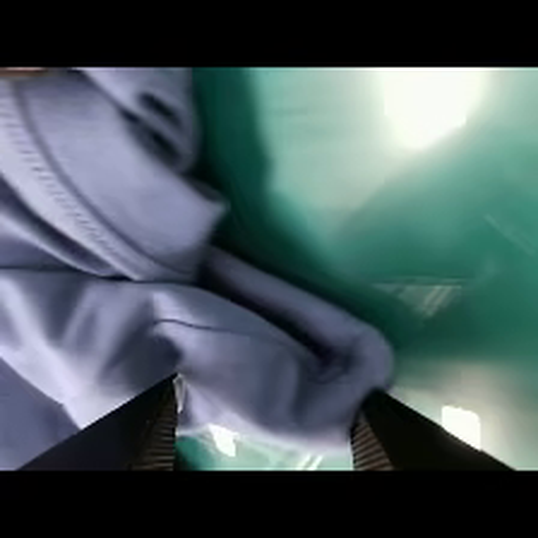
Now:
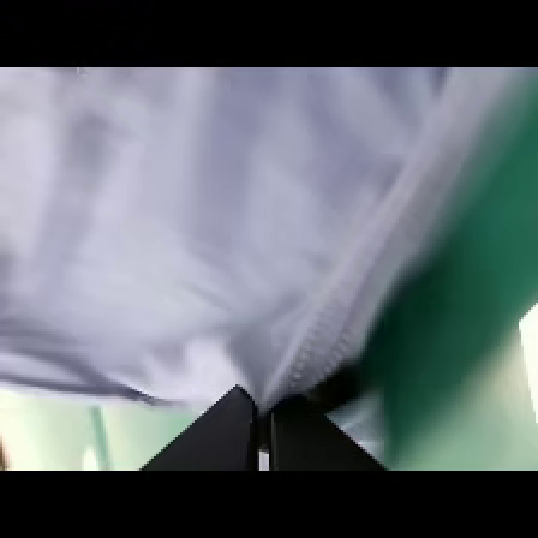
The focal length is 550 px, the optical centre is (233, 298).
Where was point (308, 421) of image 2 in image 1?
on the gripper
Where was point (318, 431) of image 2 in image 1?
on the gripper
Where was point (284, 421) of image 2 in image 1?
on the gripper
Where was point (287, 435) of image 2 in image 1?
on the gripper
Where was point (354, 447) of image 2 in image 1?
on the gripper
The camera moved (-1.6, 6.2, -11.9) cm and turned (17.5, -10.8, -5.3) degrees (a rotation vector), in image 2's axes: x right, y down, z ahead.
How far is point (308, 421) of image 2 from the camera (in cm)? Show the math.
In image 1: it moves with the camera, so can't triangulate
Depth: about 15.1 cm
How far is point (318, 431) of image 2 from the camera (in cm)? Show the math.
In image 1: it moves with the camera, so can't triangulate
Depth: about 14.5 cm
